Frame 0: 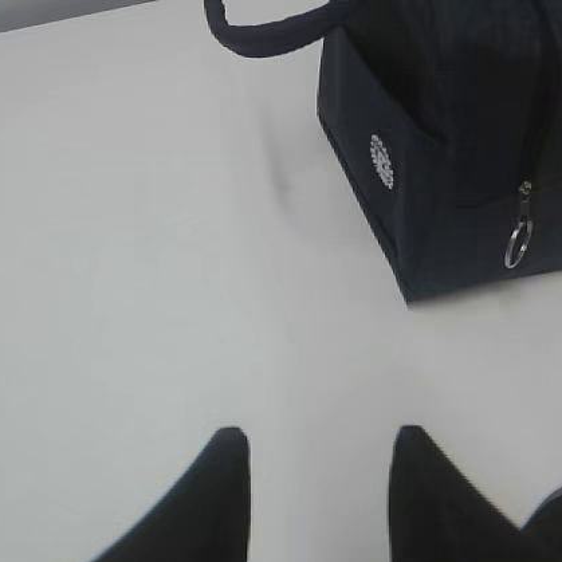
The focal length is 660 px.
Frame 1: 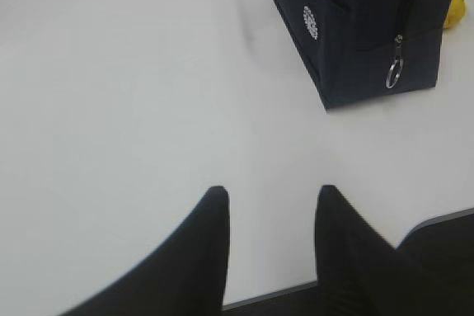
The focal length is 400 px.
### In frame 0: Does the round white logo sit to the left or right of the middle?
right

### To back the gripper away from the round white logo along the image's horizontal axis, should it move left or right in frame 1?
left

